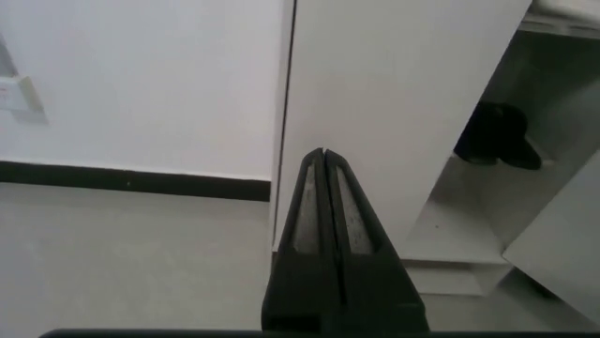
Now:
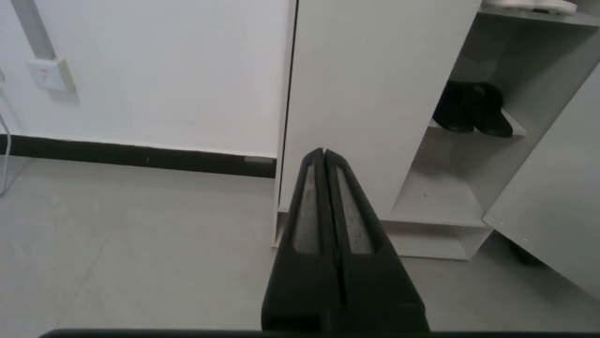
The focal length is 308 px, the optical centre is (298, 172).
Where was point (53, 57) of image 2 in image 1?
[14, 74]
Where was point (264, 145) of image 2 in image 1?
[258, 166]
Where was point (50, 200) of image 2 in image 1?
[15, 233]
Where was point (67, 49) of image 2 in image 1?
[29, 64]
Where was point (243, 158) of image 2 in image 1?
[235, 181]
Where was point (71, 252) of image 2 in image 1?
[36, 297]
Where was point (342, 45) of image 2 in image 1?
[350, 73]
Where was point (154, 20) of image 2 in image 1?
[129, 32]
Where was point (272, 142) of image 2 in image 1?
[266, 163]
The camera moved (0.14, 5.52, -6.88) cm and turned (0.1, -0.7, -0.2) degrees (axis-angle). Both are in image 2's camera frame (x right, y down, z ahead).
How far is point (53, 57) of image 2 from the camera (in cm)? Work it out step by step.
Same point in image 1: (14, 74)
Lens distortion: small
Corrected for the turn = (14, 74) rotated by (-0.1, 0.7, 0.2) degrees = (21, 75)
Shift in x = 21 - 53 = -32 px
Pixels from centre = 21 - 298 = -277 px
Depth = (focal length * move right - pixels from centre * move ahead) / shift = (308 * 0.14 - (-277) * (-6.88)) / (-32) = (43.12 - 1905.76) / (-32) = -1862.64 / (-32) = 58.2 cm
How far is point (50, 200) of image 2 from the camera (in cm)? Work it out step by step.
Same point in image 1: (15, 233)
Lens distortion: small
Corrected for the turn = (15, 233) rotated by (-0.1, 0.7, 0.2) degrees = (22, 232)
Shift in y = 232 - 200 = 32 px
Pixels from centre = 232 - 172 = 60 px
Depth = (focal length * move down - pixels from centre * move ahead) / shift = (308 * 5.52 - 60 * (-6.88)) / 32 = (1700.16 - (-412.8)) / 32 = 2112.96 / 32 = 66.0 cm
